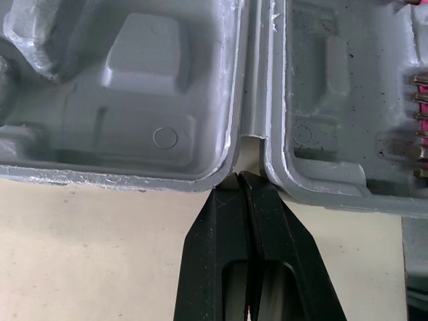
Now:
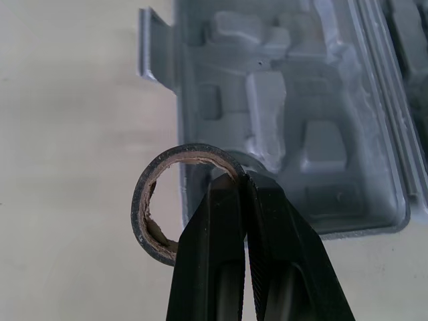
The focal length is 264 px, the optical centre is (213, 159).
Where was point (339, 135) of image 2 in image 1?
[178, 38]
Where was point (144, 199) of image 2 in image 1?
out of view
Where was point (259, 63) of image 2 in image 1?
out of view
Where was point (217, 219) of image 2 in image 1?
on the gripper
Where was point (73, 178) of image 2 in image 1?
out of view
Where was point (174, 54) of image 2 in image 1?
out of view
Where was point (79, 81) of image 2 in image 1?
out of view
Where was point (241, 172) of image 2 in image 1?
on the gripper
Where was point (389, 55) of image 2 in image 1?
out of view
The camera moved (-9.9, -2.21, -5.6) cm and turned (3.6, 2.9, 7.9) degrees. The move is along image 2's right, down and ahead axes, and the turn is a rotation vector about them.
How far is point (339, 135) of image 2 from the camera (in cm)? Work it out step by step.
In image 1: (178, 38)
Lens distortion: small
Corrected for the turn = (178, 38) rotated by (-3.6, -2.9, -7.9) degrees = (150, 63)
Disparity in x = 150 − 339 = -189 px
Pixels from centre = 150 − 213 = -63 px
Depth = (focal length × move right − pixels from centre × move ahead) / disparity = (264 × (-9.9) − (-63) × (-5.6)) / (-189) = (-2613.6 − 352.8) / (-189) = -2966.4 / (-189) = 15.7 cm
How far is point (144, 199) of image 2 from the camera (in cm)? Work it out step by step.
In image 1: out of view, so can't triangulate
Estimated depth ≈ 8.4 cm
